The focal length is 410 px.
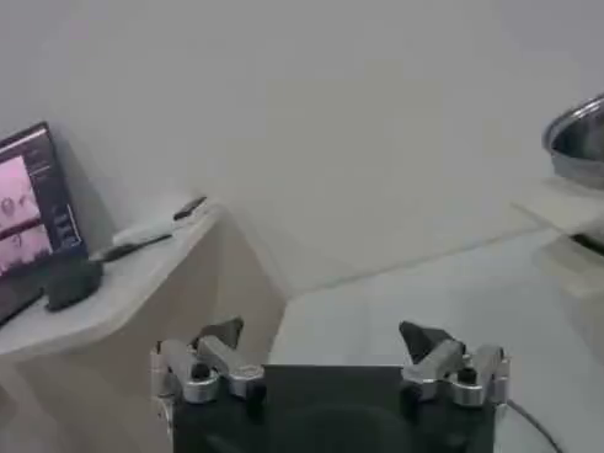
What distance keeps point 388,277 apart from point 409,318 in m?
0.130

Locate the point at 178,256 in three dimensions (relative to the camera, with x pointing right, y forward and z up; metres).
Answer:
(-0.168, 0.554, -0.041)

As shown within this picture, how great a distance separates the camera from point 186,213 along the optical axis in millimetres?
658

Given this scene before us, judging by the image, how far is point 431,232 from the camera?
26.81 inches

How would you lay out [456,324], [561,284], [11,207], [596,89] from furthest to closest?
[11,207] → [596,89] → [456,324] → [561,284]

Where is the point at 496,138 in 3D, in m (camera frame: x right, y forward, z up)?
(0.297, 0.618, 0.135)

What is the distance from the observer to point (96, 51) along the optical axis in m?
0.658

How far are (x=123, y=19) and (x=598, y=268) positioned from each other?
703 millimetres

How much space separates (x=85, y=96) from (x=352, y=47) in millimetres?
453

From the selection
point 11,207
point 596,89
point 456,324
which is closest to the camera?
point 456,324

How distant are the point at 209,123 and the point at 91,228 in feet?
1.043

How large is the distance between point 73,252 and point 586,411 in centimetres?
75.4

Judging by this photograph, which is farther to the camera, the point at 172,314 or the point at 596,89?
the point at 172,314

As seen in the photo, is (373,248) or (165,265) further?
(373,248)

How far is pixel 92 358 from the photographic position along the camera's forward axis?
877 millimetres

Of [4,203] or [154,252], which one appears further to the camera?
[4,203]

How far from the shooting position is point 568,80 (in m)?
0.578

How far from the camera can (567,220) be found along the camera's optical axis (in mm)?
285

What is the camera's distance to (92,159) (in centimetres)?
72.4

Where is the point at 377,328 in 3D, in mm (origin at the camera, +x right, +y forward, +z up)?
(106, 575, -144)

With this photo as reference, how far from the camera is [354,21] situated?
0.589 metres

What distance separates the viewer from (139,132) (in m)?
0.695

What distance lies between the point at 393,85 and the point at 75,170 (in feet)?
1.883
